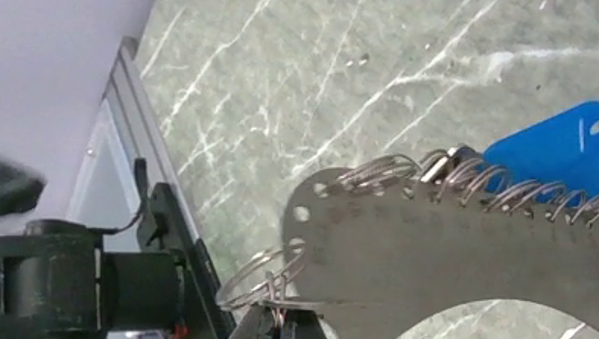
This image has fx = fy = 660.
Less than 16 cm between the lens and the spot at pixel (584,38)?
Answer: no
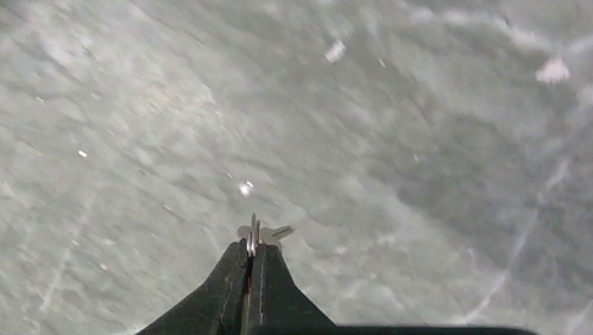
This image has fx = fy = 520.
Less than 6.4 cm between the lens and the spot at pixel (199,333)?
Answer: no
